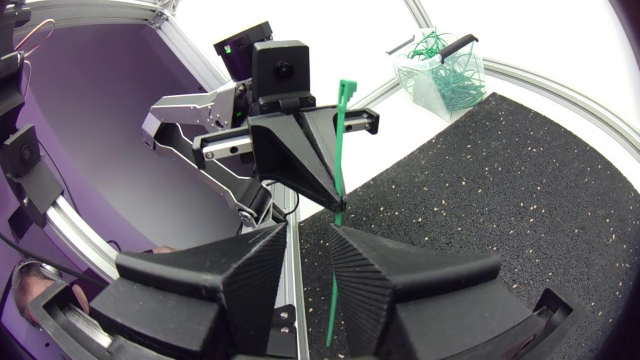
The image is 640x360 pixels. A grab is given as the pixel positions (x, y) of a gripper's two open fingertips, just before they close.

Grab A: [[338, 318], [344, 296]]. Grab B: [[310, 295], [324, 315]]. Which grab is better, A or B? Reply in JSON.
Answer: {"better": "A", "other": "misses"}

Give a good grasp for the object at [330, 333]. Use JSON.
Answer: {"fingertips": [[310, 344], [346, 297]]}

